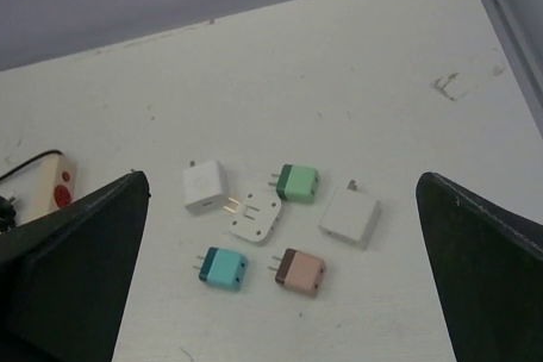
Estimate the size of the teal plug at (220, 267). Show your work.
True span ≈ 5.2 cm
Edges: (202, 263), (245, 274)
Apparent span = √((245 - 202)² + (274 - 263)²) = 44 px
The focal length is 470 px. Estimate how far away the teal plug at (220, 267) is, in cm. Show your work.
Depth = focal length × true span / apparent span = 470 × 5.2 / 44 = 55.5 cm
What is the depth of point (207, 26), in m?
0.85
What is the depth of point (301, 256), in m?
0.52
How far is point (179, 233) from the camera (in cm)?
61.0
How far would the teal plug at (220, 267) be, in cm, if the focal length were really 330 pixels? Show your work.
Depth = focal length × true span / apparent span = 330 × 5.2 / 44 = 39.0 cm
